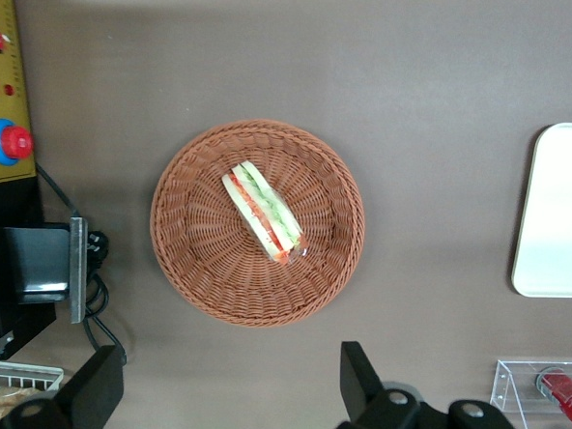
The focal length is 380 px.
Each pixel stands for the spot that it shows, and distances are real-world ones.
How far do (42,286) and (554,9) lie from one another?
782mm

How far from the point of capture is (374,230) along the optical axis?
56.8 centimetres

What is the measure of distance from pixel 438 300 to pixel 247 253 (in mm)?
312

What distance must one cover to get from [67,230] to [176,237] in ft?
0.468

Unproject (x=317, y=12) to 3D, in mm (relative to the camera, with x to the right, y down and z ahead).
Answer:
(42, -269, 501)

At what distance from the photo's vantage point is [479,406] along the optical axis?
0.321 feet

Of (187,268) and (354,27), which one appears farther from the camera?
(187,268)

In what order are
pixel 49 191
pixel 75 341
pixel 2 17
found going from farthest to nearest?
1. pixel 75 341
2. pixel 49 191
3. pixel 2 17

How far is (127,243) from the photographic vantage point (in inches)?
22.49

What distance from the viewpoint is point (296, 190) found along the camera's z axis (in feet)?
1.764

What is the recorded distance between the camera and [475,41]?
0.509 metres

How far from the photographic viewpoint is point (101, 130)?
53.4 cm

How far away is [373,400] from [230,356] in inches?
21.70

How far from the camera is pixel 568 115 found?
1.741 ft

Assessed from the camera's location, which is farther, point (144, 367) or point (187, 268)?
point (144, 367)

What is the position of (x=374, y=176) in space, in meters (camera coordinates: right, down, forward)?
(0.129, -0.056, 0.550)

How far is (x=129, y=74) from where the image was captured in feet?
1.699

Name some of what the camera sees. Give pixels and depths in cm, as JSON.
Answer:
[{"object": "sandwich", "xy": [263, 212], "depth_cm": 46.5}, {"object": "tray", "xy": [555, 213], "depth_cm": 55.7}]
